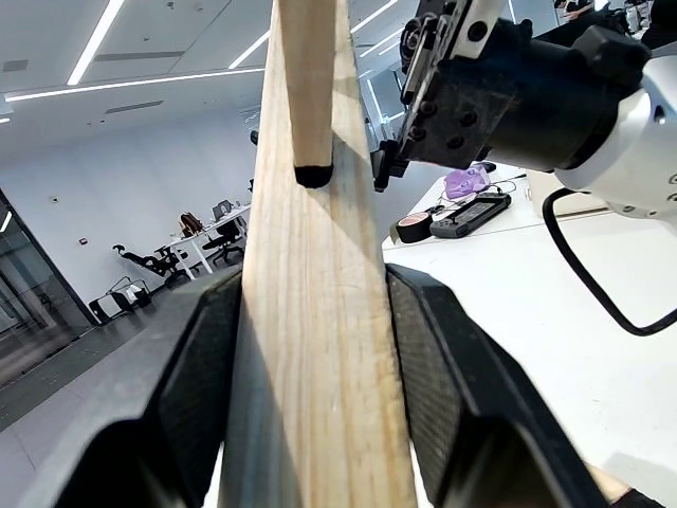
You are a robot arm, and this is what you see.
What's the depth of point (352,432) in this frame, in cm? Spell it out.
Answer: seven centimetres
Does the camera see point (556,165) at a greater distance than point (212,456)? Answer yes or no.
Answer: yes
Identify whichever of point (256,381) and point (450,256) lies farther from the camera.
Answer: point (450,256)
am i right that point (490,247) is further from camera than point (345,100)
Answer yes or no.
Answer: yes
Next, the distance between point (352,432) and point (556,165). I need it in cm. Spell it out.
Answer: nineteen centimetres
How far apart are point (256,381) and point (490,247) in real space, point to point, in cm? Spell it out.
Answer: sixty-four centimetres
